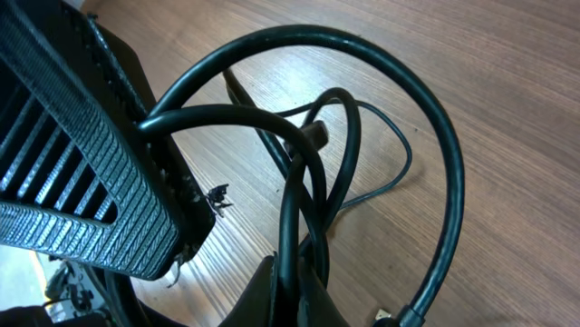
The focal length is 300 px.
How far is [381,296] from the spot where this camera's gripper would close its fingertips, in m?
0.277

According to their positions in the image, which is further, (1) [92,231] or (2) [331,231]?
(2) [331,231]

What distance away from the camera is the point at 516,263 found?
0.955 feet

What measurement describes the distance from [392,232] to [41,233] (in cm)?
33.0

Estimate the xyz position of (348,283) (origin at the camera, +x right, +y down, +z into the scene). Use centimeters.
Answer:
(7.1, 14.0, 33.9)

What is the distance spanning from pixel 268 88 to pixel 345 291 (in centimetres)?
29.3

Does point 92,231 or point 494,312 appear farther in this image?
point 494,312

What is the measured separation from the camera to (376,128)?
14.57 inches

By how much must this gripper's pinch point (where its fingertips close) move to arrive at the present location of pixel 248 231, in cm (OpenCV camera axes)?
(-5.1, 5.7, 30.1)

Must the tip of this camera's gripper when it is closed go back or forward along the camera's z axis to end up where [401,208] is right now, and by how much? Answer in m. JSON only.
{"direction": "forward", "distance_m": 0.244}

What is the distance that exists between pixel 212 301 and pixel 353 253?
0.656ft

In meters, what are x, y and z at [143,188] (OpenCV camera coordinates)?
(-0.031, 0.006, 0.063)

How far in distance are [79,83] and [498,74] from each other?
40.8cm

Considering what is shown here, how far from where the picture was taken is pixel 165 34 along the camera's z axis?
0.545m

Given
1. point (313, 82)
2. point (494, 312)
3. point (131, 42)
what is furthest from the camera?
point (131, 42)

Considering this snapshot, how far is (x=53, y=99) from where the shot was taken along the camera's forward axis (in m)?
0.063

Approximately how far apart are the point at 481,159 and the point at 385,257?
15.2 cm

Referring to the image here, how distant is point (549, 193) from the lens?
0.969 ft

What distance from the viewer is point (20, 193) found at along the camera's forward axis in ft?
0.216

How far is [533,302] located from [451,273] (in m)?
0.071

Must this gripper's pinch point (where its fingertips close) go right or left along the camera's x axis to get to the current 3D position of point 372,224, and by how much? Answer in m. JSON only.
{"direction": "right", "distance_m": 0.101}

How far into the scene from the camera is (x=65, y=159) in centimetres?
6.5

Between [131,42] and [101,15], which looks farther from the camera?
[101,15]

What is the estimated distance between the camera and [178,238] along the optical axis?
64mm

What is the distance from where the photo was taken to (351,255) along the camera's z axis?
1.132 feet

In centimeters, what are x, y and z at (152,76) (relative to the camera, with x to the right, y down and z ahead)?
(-24.3, -15.6, 52.9)

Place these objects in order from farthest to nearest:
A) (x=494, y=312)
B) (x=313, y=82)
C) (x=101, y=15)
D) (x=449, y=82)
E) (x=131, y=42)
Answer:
(x=101, y=15), (x=131, y=42), (x=313, y=82), (x=449, y=82), (x=494, y=312)
